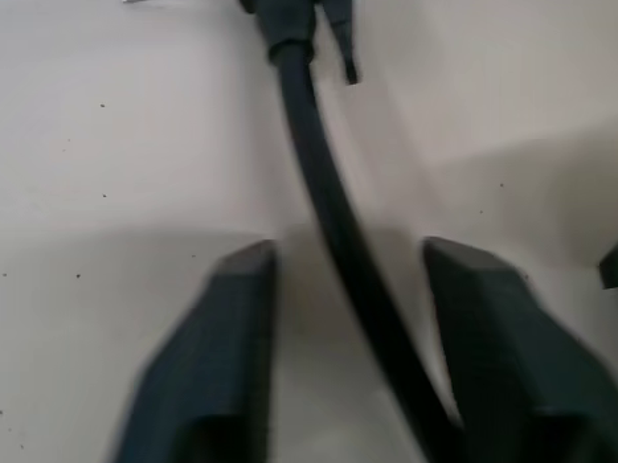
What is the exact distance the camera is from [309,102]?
0.316ft

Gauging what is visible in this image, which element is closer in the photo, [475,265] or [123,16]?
[475,265]

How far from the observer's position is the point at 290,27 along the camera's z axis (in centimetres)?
9.9

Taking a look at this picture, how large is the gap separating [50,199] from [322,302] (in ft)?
0.19

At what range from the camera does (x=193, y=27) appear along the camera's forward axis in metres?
0.12

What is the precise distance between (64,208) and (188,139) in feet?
0.09

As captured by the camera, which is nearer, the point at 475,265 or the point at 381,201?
the point at 475,265

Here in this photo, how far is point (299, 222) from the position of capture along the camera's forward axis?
106 mm

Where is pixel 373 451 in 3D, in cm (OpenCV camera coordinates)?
(1.1, 3.7, 9.0)

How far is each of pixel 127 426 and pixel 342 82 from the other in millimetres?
82

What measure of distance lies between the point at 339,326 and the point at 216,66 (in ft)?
0.20

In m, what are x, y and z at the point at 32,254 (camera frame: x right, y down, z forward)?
(-0.054, 0.004, 0.100)

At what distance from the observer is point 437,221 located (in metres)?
0.11

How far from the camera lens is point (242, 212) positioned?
10.5 centimetres

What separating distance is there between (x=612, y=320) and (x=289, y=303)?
0.06m

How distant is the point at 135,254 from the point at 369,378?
5.0 cm

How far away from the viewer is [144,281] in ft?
0.33

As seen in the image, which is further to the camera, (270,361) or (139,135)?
(139,135)

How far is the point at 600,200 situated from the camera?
0.363 ft

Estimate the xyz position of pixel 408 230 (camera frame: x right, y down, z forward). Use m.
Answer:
(0.020, 0.000, 0.107)

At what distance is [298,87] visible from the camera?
97mm
